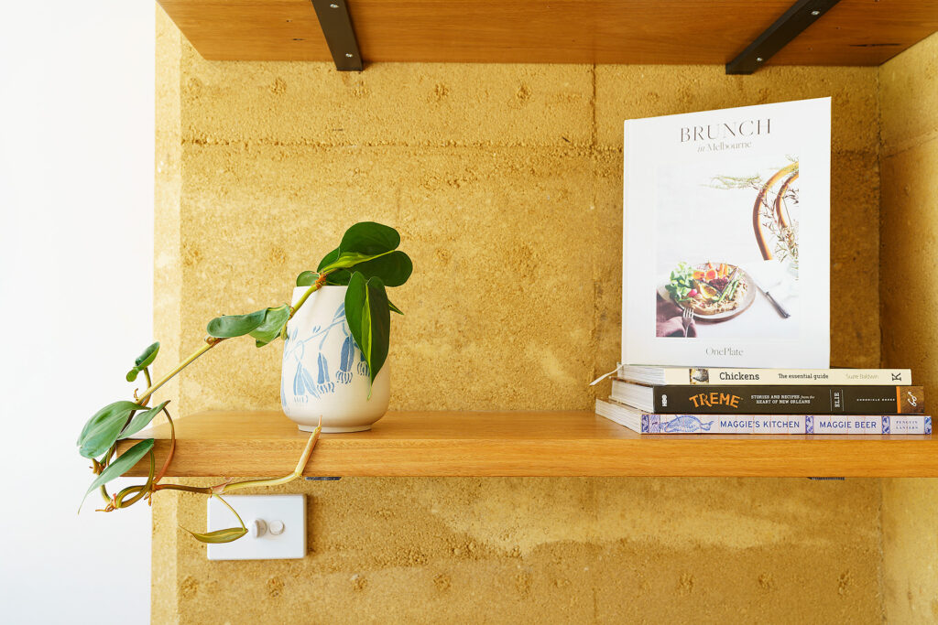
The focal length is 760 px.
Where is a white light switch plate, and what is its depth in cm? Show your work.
Pixel: (269, 518)
Edge pixels: (208, 529), (305, 524)
Span in the image = √((305 - 208)² + (529 - 524)²) = 97 px
Physical span ≈ 11.5 cm
Depth = focal length × physical span / span in the image = 760 × 11.5 / 97 = 90.1 cm
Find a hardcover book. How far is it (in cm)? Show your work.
Pixel: (762, 422)
Edge pixels: (595, 411), (931, 427)
Span in the image = √((931 - 595)² + (427 - 411)²) = 336 px
Physical span ≈ 32.7 cm
Depth = focal length × physical span / span in the image = 760 × 32.7 / 336 = 74.0 cm
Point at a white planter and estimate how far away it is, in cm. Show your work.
Pixel: (327, 368)
Edge pixels: (305, 287), (346, 430)
Span in the image = √((346 - 305)² + (430 - 287)²) = 149 px
Physical span ≈ 14.4 cm
Depth = focal length × physical span / span in the image = 760 × 14.4 / 149 = 73.4 cm
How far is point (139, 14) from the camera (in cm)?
100.7
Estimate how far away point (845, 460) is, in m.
0.695
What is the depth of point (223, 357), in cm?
92.7
